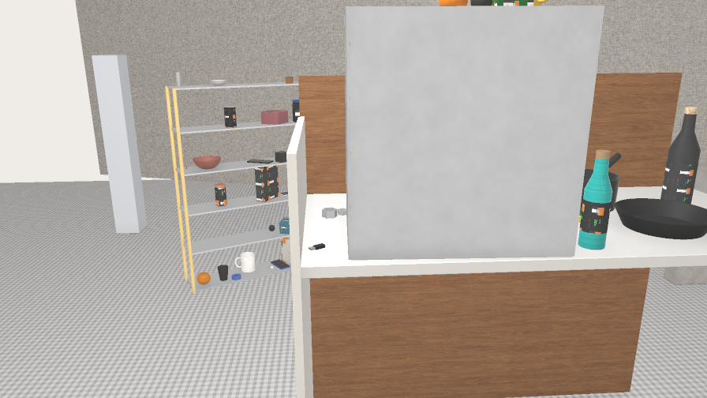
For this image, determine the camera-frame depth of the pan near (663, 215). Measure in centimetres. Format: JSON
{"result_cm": 145}

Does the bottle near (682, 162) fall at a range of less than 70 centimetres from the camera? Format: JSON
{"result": false}

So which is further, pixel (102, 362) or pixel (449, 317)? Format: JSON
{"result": "pixel (102, 362)"}

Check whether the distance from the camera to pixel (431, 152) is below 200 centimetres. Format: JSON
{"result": true}

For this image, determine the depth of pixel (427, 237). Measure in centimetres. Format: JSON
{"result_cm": 116}

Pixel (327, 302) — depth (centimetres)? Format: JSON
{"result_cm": 196}

